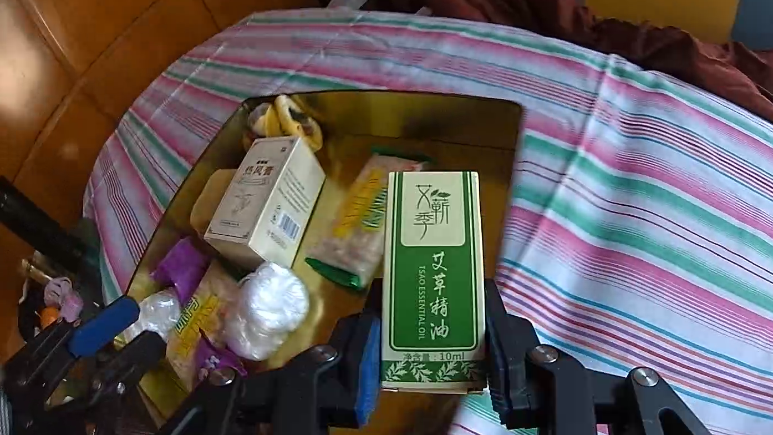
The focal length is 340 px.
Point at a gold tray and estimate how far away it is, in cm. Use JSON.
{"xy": [488, 121], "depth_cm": 23.3}
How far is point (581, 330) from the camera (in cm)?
18.0
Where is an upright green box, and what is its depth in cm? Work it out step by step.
Pixel: (433, 271)
Edges: (383, 282), (485, 282)
Apparent size = 485 − 383 = 102 px
Actual size ≈ 3.2 cm
Depth = focal length × actual size / apparent size = 340 × 3.2 / 102 = 10.7 cm
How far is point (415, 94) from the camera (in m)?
0.241
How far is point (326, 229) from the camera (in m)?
0.229
